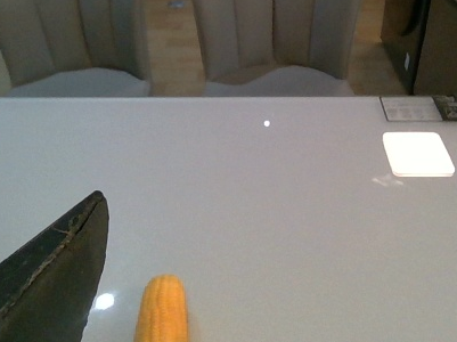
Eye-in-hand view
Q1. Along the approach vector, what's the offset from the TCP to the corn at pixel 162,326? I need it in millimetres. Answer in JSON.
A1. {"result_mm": 167}

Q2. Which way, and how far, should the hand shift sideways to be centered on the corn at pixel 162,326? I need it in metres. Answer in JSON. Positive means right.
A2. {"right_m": -0.090}

